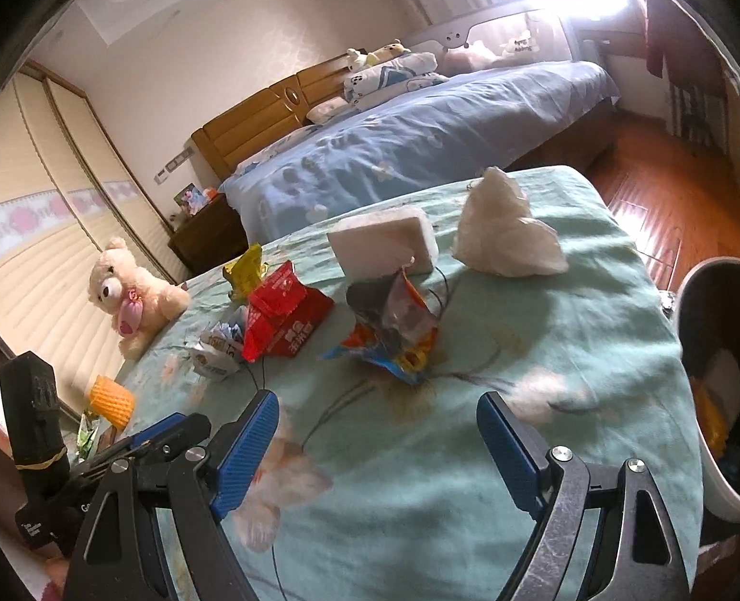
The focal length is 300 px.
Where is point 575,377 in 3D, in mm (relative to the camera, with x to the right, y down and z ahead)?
(100, 36, 115)

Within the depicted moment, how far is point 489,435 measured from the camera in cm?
9.5

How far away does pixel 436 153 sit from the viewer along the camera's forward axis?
54.2 centimetres

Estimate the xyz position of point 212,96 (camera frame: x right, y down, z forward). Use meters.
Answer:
(-1.282, -1.685, 1.726)

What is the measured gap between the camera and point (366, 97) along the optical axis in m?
1.443

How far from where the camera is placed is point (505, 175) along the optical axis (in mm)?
147

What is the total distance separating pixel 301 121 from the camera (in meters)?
2.090

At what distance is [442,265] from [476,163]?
50.5 centimetres

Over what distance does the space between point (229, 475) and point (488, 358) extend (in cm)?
13.4

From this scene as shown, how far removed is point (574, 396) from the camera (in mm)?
108

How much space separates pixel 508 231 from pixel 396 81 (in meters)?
1.703

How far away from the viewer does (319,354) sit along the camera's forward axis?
21.4 centimetres

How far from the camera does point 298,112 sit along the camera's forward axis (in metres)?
2.054

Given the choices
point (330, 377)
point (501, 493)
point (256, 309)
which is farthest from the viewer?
point (256, 309)

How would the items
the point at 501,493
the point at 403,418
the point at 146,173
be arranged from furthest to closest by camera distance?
the point at 146,173 → the point at 403,418 → the point at 501,493

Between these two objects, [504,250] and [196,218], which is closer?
[504,250]

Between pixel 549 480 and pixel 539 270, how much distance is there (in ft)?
0.425

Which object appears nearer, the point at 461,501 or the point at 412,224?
the point at 461,501

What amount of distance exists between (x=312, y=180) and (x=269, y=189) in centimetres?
9.8

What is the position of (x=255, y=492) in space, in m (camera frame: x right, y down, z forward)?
(-0.073, 0.120, 0.148)

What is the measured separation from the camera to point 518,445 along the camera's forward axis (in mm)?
75

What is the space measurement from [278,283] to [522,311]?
17.4cm

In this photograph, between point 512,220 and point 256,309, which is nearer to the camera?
point 512,220
